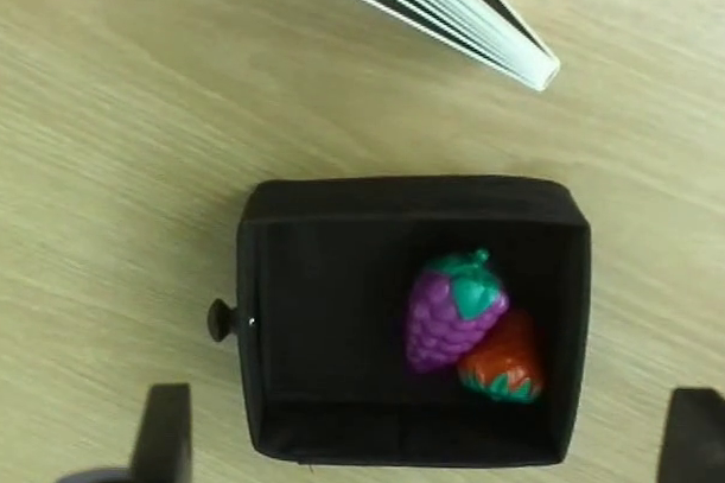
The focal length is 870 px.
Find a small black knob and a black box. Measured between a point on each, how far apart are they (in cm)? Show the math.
Small black knob: pixel (218, 317), depth ≈ 47.3 cm
Black box: pixel (298, 305), depth ≈ 50.0 cm
Offset across the image ≈ 4.5 cm
Depth offset = 50.0 − 47.3 = 2.7 cm
Distance = √(offset across the image² + depth offset²) = √(4.5² + 2.7²) = 5.2 cm
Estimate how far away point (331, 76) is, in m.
0.450
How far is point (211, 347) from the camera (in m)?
0.522
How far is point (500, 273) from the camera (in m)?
0.473
